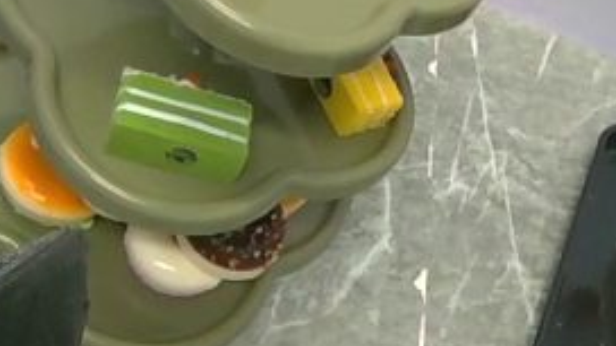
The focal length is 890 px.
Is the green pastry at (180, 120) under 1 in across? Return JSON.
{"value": false}
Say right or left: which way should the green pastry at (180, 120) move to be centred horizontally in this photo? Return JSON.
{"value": "right"}
